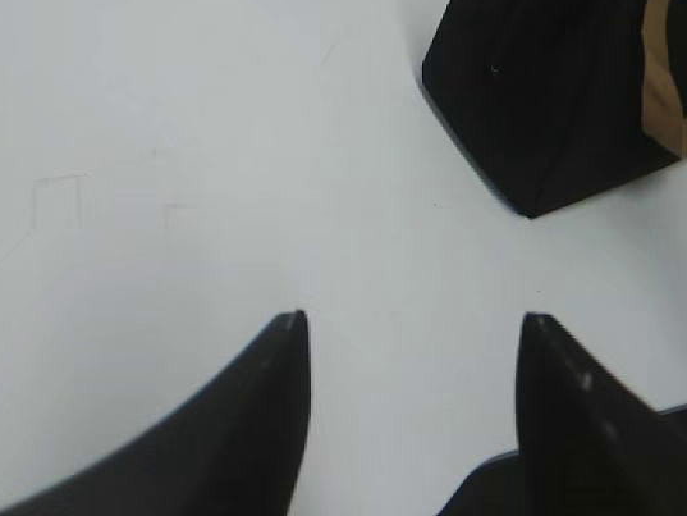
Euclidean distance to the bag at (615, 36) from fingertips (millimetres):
256
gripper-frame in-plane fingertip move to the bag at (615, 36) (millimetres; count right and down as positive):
[105, -33]
